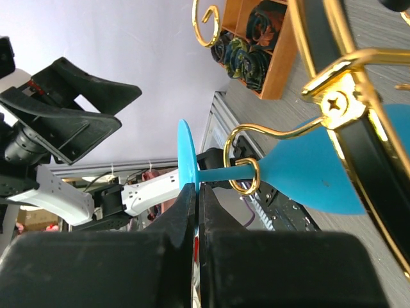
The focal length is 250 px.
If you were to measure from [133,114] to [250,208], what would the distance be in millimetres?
454

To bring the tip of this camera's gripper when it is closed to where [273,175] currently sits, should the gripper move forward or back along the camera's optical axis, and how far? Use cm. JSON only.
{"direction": "forward", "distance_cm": 2.3}

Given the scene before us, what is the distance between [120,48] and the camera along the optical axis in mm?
643

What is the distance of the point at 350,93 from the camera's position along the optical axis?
2.95 inches

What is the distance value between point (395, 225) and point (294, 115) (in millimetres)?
458

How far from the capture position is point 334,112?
79 millimetres

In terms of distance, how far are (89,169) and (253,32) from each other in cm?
67.2

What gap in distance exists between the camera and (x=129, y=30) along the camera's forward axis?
62.4 centimetres

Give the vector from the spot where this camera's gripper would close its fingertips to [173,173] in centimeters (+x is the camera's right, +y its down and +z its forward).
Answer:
(-6.2, 2.0, 42.0)

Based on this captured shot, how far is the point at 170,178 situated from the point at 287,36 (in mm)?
364

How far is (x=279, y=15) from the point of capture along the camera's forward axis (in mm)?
436

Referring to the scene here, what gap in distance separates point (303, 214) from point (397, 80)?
0.910 feet

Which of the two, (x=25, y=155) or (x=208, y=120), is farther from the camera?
(x=208, y=120)

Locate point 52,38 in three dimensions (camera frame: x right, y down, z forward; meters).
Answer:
(-0.347, -0.277, 0.581)

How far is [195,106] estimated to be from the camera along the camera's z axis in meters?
0.84

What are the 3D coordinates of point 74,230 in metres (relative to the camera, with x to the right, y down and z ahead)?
(-0.278, 0.160, 0.547)

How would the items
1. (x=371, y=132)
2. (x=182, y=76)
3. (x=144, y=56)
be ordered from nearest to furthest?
(x=371, y=132) < (x=144, y=56) < (x=182, y=76)

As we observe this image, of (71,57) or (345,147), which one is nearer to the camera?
(345,147)

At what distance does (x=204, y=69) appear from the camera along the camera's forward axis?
2.490 feet

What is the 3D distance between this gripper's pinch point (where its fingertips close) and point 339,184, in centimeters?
8.7

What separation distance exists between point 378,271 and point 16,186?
550mm

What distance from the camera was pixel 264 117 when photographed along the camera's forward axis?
23.16 inches

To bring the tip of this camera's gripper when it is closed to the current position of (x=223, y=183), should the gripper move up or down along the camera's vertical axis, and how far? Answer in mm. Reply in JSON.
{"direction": "down", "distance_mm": 41}

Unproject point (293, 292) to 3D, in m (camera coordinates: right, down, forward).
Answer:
(0.011, 0.016, 0.030)

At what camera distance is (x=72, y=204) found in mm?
499

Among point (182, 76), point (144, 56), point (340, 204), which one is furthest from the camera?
point (182, 76)
